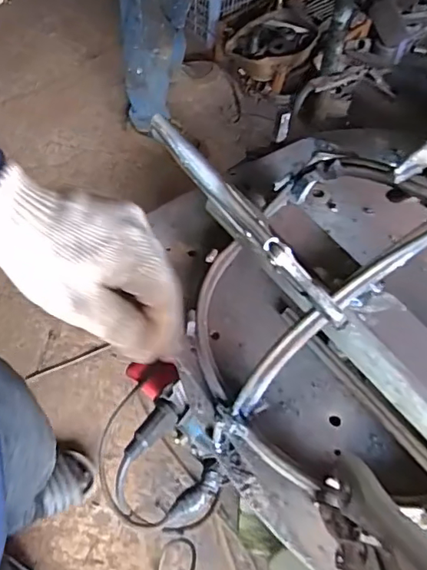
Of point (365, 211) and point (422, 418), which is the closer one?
point (422, 418)

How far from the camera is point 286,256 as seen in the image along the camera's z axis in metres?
0.331

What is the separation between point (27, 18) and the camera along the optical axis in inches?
71.94

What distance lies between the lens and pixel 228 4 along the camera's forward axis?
1.698 m

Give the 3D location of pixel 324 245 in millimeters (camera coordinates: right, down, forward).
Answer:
(71, -32, 368)

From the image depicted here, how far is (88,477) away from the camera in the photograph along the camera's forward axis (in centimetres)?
113.0

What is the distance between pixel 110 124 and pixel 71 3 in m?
0.733

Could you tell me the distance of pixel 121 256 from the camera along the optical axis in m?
0.304

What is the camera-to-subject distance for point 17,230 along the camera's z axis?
11.31 inches

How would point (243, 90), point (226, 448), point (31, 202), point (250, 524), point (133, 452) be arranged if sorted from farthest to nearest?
1. point (243, 90)
2. point (250, 524)
3. point (133, 452)
4. point (226, 448)
5. point (31, 202)

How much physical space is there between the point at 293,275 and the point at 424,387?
0.298ft

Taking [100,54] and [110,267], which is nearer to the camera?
[110,267]

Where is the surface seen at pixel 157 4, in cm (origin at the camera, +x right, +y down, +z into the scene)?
(-11.9, -64.9, 105.9)

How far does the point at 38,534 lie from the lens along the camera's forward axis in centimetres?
111.6

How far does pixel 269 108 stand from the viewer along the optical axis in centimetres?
165.3

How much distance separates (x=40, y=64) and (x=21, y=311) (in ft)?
3.395

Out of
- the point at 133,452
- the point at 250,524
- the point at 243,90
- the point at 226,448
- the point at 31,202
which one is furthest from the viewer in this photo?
the point at 243,90

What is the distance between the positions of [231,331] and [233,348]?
0.042 feet

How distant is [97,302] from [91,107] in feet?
4.912

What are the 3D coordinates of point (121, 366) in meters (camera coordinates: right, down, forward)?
(-0.228, 0.182, 1.272)

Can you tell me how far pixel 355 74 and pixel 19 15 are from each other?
1.814 m

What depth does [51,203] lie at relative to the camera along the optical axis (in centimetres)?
29.6

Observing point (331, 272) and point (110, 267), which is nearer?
point (110, 267)
